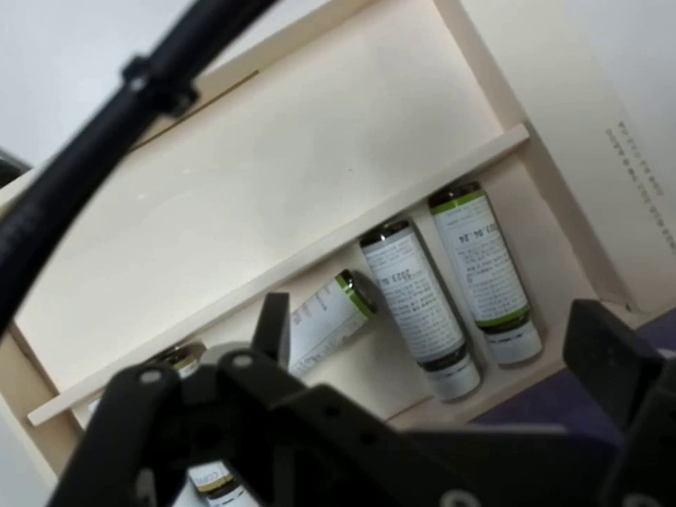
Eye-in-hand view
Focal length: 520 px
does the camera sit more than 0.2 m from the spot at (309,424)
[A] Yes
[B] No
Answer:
[B] No
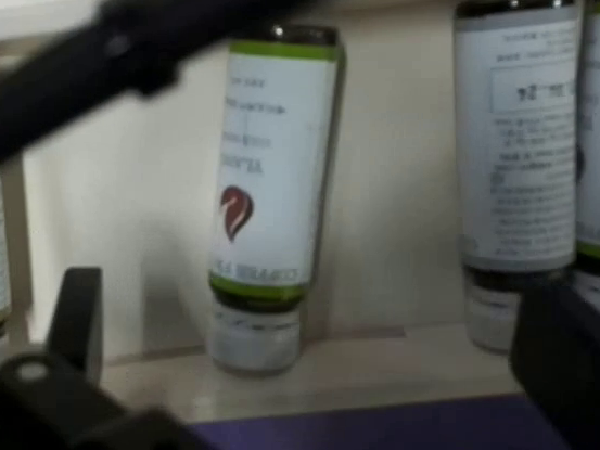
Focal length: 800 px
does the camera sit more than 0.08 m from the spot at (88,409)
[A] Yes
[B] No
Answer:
[A] Yes
